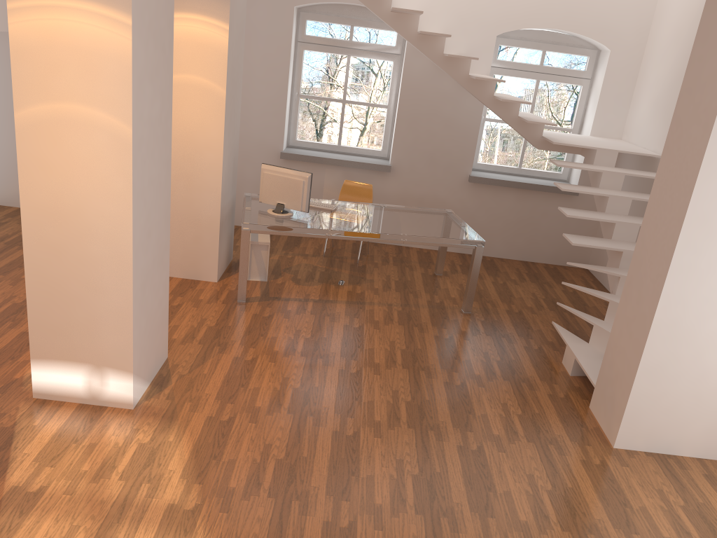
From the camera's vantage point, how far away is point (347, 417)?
13.5 ft

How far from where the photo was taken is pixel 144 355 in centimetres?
402

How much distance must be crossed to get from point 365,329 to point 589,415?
1932mm

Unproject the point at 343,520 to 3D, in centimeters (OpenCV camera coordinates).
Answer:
(-8, 131, 323)

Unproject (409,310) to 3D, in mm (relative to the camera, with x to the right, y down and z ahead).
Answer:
(492, 398, 5935)

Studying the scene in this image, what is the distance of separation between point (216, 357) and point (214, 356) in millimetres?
18

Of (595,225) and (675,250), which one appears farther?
(595,225)

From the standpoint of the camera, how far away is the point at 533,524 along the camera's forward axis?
133 inches

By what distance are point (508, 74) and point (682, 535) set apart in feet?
18.1

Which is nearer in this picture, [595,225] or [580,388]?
[580,388]

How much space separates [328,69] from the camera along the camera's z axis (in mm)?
9152

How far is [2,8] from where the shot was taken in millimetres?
6456

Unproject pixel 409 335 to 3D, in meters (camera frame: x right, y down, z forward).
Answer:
(0.44, 0.58, 5.41)

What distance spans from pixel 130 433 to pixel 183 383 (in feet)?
2.06

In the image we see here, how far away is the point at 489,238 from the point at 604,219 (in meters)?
2.26

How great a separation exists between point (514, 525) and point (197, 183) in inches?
155

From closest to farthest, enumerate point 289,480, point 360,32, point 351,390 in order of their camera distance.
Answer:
point 289,480 → point 351,390 → point 360,32

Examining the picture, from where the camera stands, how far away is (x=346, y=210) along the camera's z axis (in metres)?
6.22

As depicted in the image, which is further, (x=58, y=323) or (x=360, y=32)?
(x=360, y=32)

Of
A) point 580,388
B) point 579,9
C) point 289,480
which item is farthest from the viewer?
point 579,9

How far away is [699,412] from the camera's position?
4060 mm

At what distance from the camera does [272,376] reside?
4.50m

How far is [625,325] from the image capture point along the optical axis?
4205 millimetres
